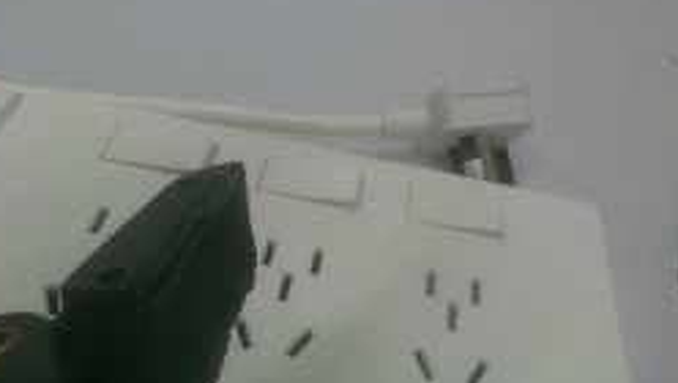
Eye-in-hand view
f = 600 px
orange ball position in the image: Not in view.
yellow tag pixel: No yellow tag visible.
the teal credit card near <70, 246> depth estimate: Not in this picture.
